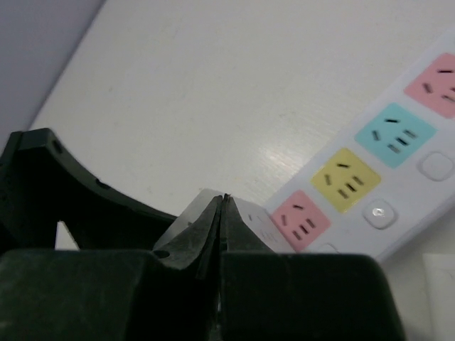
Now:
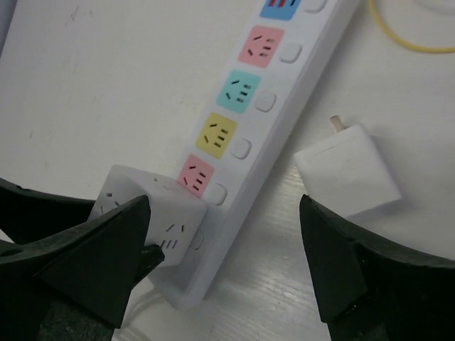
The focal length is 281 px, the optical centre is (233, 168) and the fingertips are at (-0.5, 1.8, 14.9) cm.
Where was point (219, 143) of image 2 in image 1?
[346, 193]
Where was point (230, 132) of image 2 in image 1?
[368, 186]
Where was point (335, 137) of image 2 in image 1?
out of view
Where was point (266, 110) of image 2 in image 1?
[435, 179]
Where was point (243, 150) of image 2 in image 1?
[382, 219]
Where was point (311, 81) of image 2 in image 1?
out of view
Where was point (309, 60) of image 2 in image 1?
out of view
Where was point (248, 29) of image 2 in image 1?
[432, 55]
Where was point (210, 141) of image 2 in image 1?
[334, 185]
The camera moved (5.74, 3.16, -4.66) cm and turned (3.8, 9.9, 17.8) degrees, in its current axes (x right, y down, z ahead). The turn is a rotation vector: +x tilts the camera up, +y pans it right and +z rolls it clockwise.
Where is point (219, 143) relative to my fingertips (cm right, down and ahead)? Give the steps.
In image 1: (346, 193)
Lens distortion: small
Corrected for the turn = (346, 193) rotated by (-3.8, -9.9, -17.8) degrees = (299, 183)
Parallax in x = 299 - 219 = 80 px
Pixels from centre = 299 - 233 = 66 px
Depth = (focal length * move right - pixels from centre * move ahead) / parallax = (281 * 5.74 - 66 * (-4.66)) / 80 = (1612.94 - (-307.56)) / 80 = 1920.5 / 80 = 24.0 cm
Right of the camera = (x - centre x) * depth / focal length = (219 - 233) * 24.0 / 281 = -1.2 cm
Down from the camera = (y - centre y) * depth / focal length = (143 - 168) * 24.0 / 281 = -2.1 cm
Offset = (right, down, depth) - fingertips = (-1.2, -2.1, 24.0) - (-0.5, 1.8, 14.9) = (-0.7, -3.9, 9.1) cm
Would closing now pinch that exact spot? no
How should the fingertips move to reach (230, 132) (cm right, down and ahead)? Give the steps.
In image 1: (368, 186)
Lens distortion: small
Corrected for the turn = (368, 186) rotated by (-3.8, -9.9, -17.8) degrees = (315, 170)
Parallax in x = 315 - 230 = 85 px
Pixels from centre = 315 - 233 = 82 px
Depth = (focal length * move right - pixels from centre * move ahead) / parallax = (281 * 5.74 - 82 * (-4.66)) / 85 = (1612.94 - (-382.12)) / 85 = 1995.06 / 85 = 23.5 cm
Right of the camera = (x - centre x) * depth / focal length = (230 - 233) * 23.5 / 281 = -0.3 cm
Down from the camera = (y - centre y) * depth / focal length = (132 - 168) * 23.5 / 281 = -3.0 cm
Offset = (right, down, depth) - fingertips = (-0.3, -3.0, 23.5) - (-0.5, 1.8, 14.9) = (0.2, -4.8, 8.6) cm
Would closing now pinch that exact spot? no
